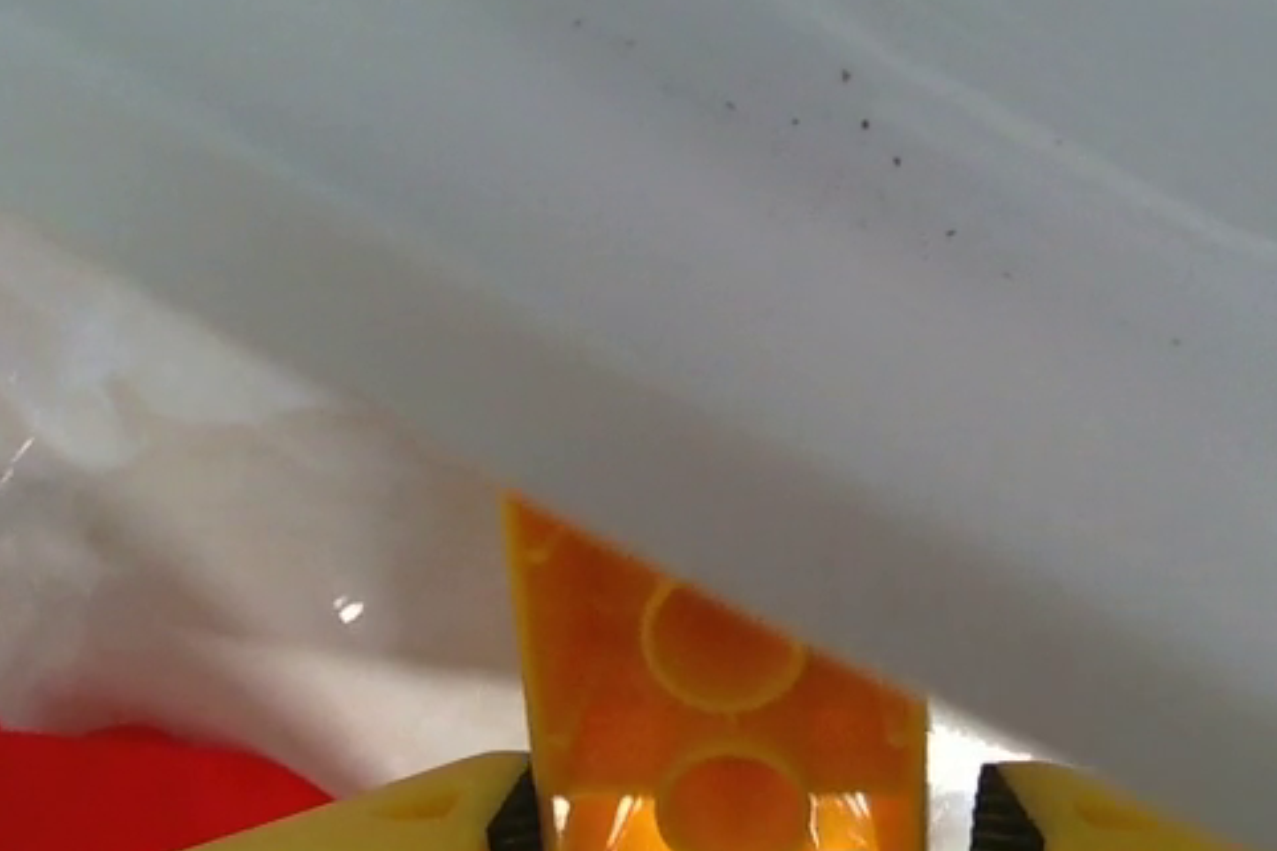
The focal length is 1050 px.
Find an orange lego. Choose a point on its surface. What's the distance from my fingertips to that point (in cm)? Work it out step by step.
Where the fingertips would meet: at (767, 808), depth ≈ 9.4 cm
Orange lego: at (724, 791), depth ≈ 7.5 cm
Ahead = object depth - fingertip depth = 7.5 - 9.4 = -1.9 cm
Right of the fingertips ≈ -0.3 cm
Down from the fingertips ≈ -0.8 cm
Total distance = sqrt(ahead^2 + right^2 + down^2) = sqrt((-1.9)^2 + (-0.3)^2 + (-0.8)^2) = 2.1 cm
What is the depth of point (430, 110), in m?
0.09
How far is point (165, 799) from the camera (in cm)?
9.9
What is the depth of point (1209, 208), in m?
0.09
